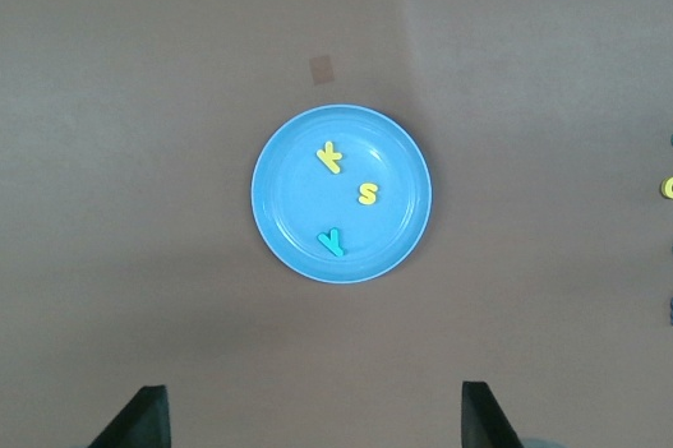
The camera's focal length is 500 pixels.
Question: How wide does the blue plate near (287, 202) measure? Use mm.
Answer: 199 millimeters

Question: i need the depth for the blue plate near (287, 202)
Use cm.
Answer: 56.2 centimeters

